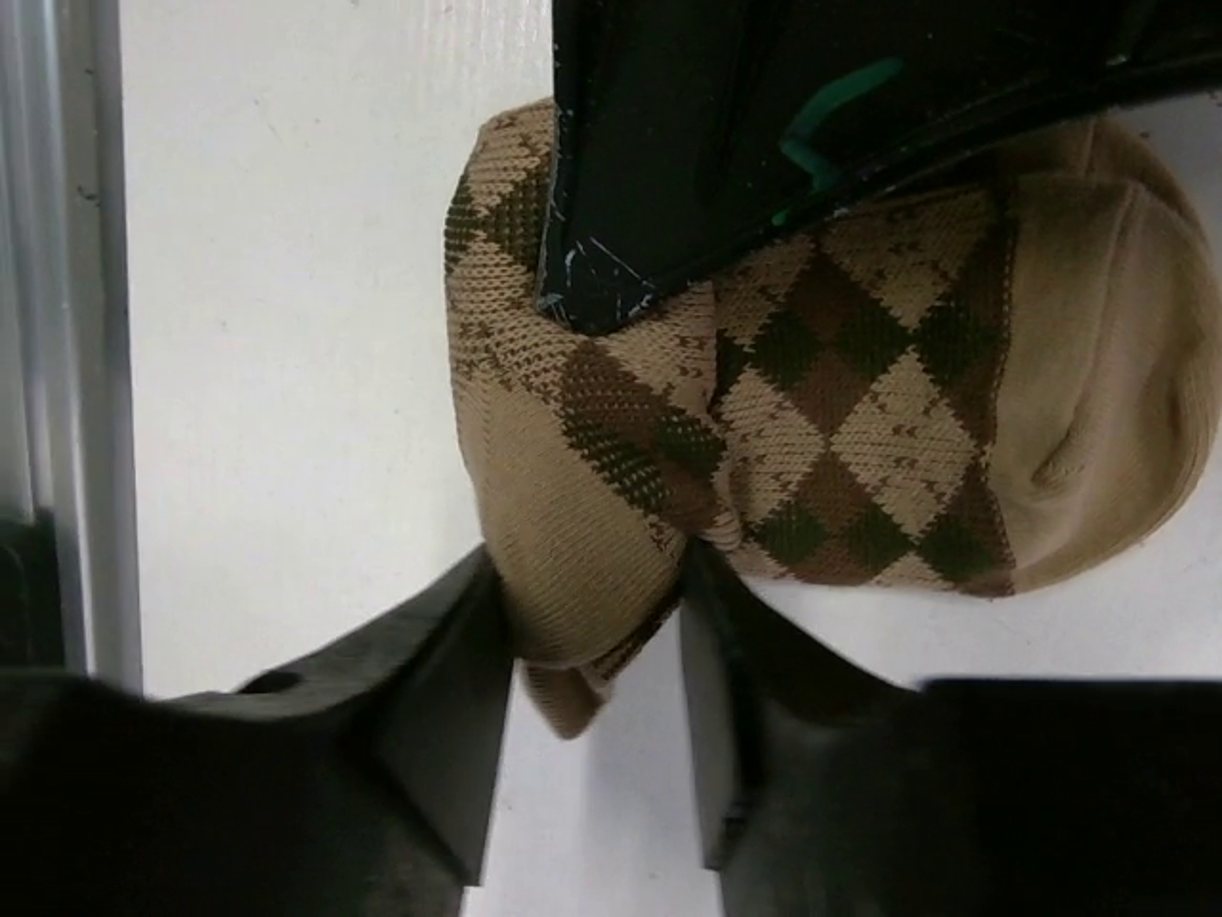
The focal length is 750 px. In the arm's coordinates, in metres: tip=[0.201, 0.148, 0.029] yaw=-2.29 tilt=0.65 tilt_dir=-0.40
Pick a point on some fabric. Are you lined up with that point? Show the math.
Fabric: at (951, 386)
Going straight down, the gripper lands at: (599, 547)
Gap right in the image ≈ 0.062 m
Gap up in the image ≈ 0.033 m
Image right, in the arm's axes = (cos(yaw), sin(yaw)) = (cos(-2.29), sin(-2.29)) = (-0.659, -0.752)
Image up, in the arm's axes = (-sin(yaw), cos(yaw)) = (0.752, -0.659)
Move = gap right · image right + gap up · image up = 0.062 · (-0.659, -0.752) + 0.033 · (0.752, -0.659) = (-0.016, -0.068) m
Goal = tip + move = (0.201, 0.148) + (-0.016, -0.068) = (0.185, 0.080) m
Length of the move = √((-0.016)² + (-0.068)²) = 0.070 m
Lined up (within 0.02 m)? 0.070 ≥ 0.02, so no
